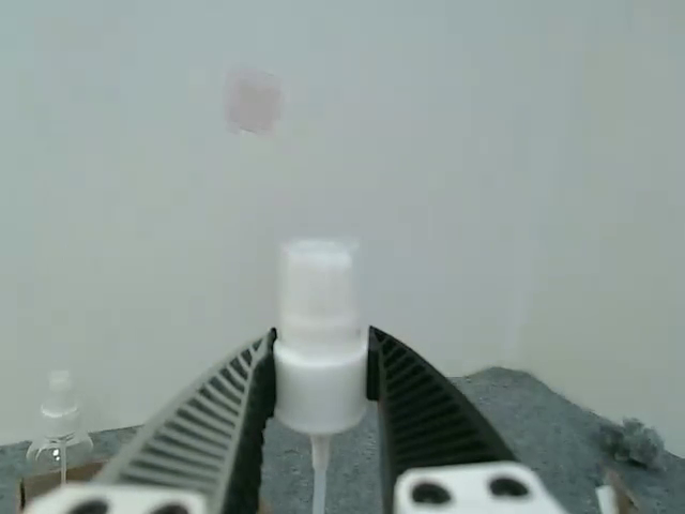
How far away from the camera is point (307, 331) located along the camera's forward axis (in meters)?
0.117

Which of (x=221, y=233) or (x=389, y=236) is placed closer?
(x=221, y=233)

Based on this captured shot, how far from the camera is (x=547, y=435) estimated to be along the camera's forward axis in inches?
25.52

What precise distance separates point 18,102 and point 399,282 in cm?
47.9

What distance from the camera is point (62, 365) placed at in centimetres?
47.3

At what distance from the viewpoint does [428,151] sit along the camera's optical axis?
0.655 meters

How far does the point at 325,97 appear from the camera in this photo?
55.8 cm

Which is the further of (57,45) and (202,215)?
(202,215)

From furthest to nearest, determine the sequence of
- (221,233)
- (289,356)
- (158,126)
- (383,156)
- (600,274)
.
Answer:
(600,274), (383,156), (221,233), (158,126), (289,356)

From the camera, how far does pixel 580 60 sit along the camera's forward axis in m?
0.713

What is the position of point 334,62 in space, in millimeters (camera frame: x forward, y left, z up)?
(554, 7, 225)

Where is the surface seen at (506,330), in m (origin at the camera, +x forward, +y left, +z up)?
(0.838, -0.288, -0.123)

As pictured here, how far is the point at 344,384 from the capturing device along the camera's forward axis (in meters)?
0.120

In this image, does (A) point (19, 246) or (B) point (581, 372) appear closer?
(A) point (19, 246)

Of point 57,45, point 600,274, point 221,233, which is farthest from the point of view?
point 600,274

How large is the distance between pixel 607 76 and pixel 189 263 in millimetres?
618

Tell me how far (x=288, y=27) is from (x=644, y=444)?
0.636 meters

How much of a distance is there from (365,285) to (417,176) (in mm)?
165

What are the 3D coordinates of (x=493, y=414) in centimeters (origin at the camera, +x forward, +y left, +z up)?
(68.0, -21.5, -21.9)

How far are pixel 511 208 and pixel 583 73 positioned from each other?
0.714 feet

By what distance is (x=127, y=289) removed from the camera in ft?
1.609

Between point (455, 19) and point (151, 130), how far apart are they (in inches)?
16.24

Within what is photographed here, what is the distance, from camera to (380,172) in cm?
62.1
